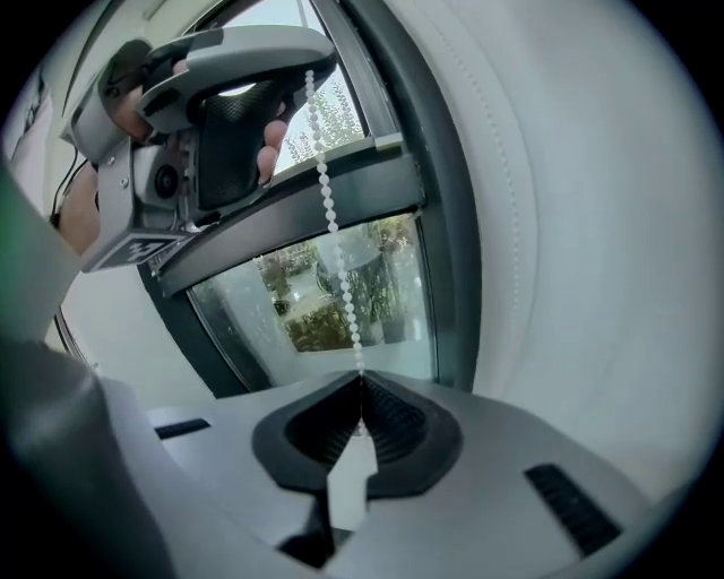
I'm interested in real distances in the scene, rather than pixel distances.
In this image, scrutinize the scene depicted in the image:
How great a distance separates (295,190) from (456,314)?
26.4 cm

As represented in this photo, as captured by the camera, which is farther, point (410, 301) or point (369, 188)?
point (410, 301)

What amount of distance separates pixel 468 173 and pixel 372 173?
0.113 m

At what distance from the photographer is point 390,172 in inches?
7.41

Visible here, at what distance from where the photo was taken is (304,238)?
0.241m

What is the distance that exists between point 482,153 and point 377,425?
0.700ft

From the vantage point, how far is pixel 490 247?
14.0 cm

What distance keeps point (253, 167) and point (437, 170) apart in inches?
5.98

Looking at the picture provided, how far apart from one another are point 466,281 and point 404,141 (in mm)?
177

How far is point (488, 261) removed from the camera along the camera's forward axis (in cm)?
15.1

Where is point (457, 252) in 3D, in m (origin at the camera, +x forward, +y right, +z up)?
(0.161, 0.096, 0.034)

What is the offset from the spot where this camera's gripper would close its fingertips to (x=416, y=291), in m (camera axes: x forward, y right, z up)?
(0.242, 0.118, 0.042)

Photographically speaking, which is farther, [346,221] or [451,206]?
[346,221]

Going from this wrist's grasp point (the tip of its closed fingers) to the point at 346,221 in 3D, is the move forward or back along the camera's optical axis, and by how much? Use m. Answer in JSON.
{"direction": "forward", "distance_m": 0.111}

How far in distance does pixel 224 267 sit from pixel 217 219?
23.9 centimetres

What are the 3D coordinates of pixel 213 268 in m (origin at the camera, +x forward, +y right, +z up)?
(0.276, -0.301, 0.034)

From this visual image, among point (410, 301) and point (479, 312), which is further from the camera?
point (410, 301)

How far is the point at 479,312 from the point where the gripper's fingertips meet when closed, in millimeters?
164

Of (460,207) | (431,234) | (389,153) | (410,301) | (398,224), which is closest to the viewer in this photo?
(460,207)

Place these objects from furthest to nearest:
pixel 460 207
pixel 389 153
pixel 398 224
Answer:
1. pixel 398 224
2. pixel 389 153
3. pixel 460 207

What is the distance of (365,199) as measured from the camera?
8.04 inches

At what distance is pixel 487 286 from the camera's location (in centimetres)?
16.3

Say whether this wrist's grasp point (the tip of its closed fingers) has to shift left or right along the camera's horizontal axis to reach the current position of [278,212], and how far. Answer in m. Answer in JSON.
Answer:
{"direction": "left", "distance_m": 0.117}

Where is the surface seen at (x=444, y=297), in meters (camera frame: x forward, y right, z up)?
(0.229, 0.114, -0.017)

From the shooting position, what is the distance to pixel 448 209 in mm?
148

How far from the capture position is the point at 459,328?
192 mm

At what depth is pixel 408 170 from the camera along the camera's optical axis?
0.184 m
